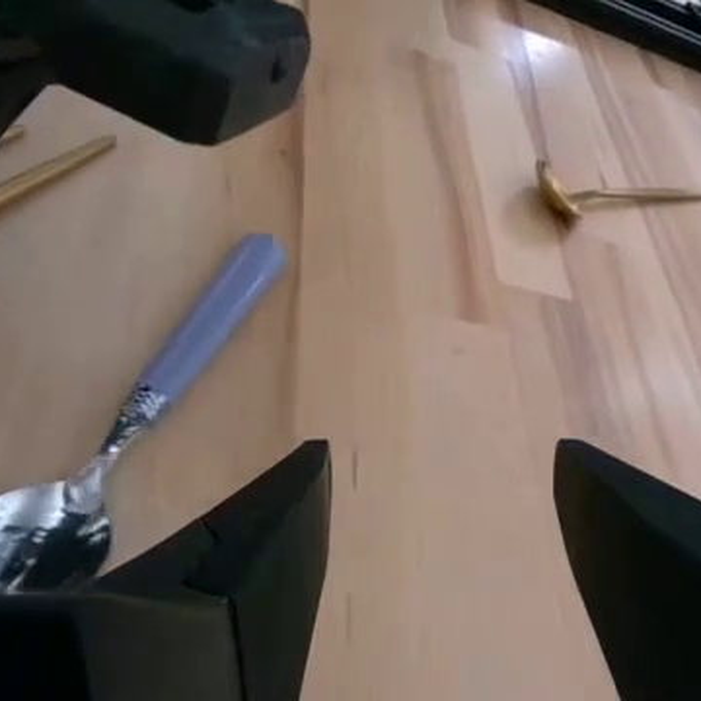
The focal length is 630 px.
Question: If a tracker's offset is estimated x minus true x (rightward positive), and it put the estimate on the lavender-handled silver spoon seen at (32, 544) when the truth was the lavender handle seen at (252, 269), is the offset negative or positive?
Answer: negative

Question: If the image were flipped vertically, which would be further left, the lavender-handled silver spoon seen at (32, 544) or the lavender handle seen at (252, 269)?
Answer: the lavender-handled silver spoon

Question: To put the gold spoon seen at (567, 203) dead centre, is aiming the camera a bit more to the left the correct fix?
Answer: no

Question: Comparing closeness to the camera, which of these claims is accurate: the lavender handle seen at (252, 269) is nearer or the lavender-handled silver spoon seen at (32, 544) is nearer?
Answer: the lavender-handled silver spoon is nearer

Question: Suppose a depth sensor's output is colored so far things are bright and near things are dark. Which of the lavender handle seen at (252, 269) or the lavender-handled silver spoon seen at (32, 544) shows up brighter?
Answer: the lavender handle

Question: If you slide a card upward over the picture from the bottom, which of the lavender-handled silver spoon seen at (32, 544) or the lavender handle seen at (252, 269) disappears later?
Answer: the lavender handle

